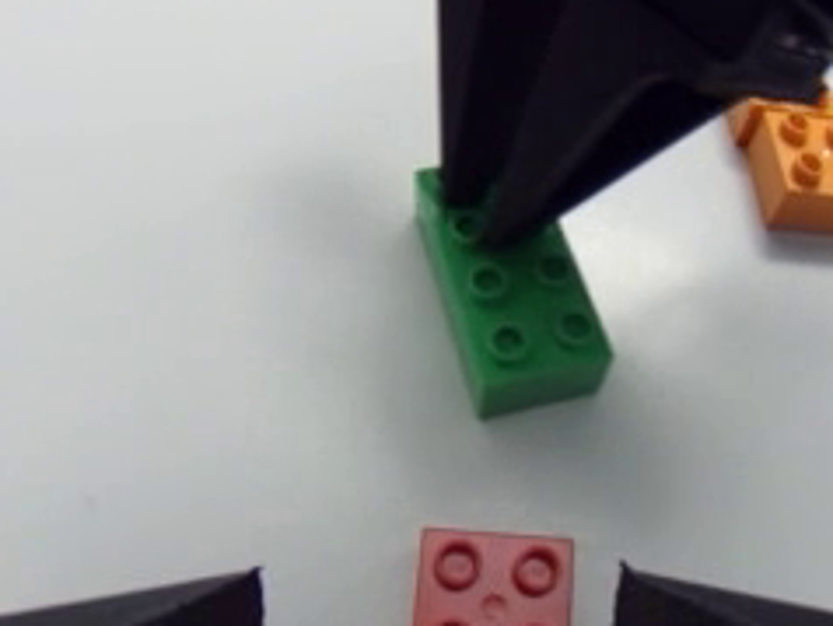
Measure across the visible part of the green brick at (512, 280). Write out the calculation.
Actual span ≈ 3.2 cm
Opposite edges: (445, 301), (572, 262)
Span in pixels = √((572 − 445)² + (301 − 262)²) = 133 px
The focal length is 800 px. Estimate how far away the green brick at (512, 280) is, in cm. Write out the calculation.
Distance = focal length × actual span / span in pixels = 800 × 3.2 / 133 = 19.2 cm
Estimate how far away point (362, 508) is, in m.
0.180
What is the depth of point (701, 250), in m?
0.213
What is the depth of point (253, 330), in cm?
20.0
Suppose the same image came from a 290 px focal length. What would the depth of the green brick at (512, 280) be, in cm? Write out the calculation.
Distance = focal length × actual span / span in pixels = 290 × 3.2 / 133 = 7.0 cm
